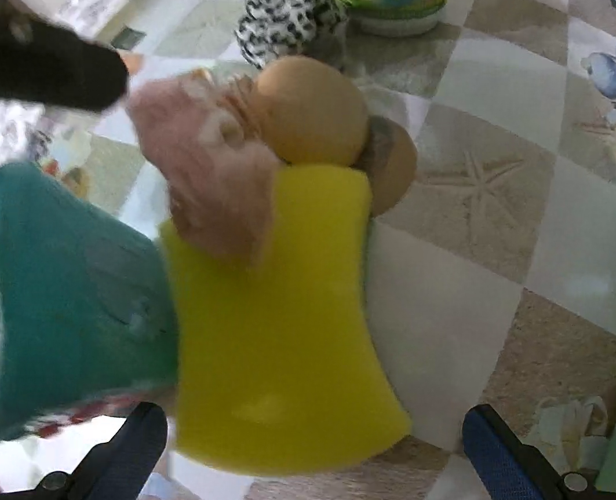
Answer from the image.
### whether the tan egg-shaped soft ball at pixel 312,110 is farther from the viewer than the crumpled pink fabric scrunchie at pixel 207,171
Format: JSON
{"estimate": true}

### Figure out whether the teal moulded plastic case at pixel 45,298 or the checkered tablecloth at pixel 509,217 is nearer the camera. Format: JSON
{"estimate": "teal moulded plastic case"}

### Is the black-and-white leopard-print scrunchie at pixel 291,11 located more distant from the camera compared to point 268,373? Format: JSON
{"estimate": true}

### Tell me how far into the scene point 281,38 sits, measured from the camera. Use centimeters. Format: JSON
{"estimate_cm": 13.3}

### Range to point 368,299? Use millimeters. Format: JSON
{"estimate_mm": 127}

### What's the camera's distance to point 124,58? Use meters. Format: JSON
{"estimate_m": 0.203}

